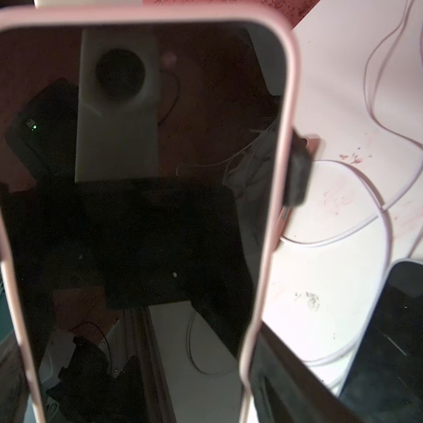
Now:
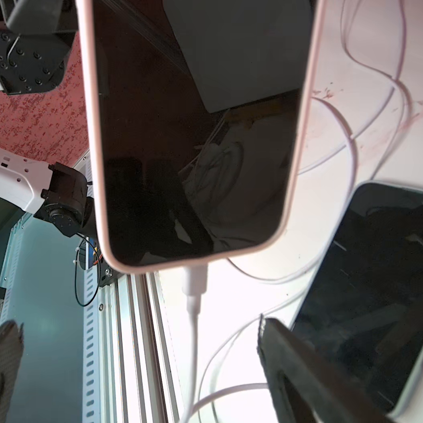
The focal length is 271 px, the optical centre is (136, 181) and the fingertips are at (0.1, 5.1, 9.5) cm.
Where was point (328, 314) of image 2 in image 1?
[370, 412]
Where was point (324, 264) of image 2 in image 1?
[361, 349]
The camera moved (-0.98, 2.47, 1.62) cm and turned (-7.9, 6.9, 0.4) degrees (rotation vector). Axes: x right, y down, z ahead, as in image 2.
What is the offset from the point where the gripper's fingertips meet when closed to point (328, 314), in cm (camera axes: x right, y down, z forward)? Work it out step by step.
Same point in image 1: (370, 412)
Lens distortion: small
With the camera's turn undone = (370, 412) rotated by (7.9, -6.9, -0.4) degrees = (302, 337)
Parallax in x = 302 - 328 = -26 px
Pixels from centre = 302 - 136 = 166 px
Depth = (focal length * move right - pixels from centre * move ahead) / parallax = (271 * (-0.98) - 166 * 1.62) / (-26) = (-265.58 - 268.92) / (-26) = -534.5 / (-26) = 20.6 cm
Right of the camera ~ 14.7 cm
Down from the camera ~ 9.4 cm
From the fingertips = (right, down, depth) - fingertips = (14.7, 9.4, 20.6) - (0.1, 5.1, 9.5) = (14.6, 4.3, 11.1) cm
Is that point where the fingertips would close? no
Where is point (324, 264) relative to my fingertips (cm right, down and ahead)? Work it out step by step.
Same point in image 1: (361, 349)
Lens distortion: small, but non-square pixels can throw off triangulation
Estimated depth ~ 22.7 cm
Right of the camera ~ 15.9 cm
Down from the camera ~ 6.5 cm
From the fingertips = (right, down, depth) - fingertips = (15.9, 6.5, 22.7) - (0.1, 5.1, 9.5) = (15.8, 1.4, 13.2) cm
Is that point where the fingertips would close? no
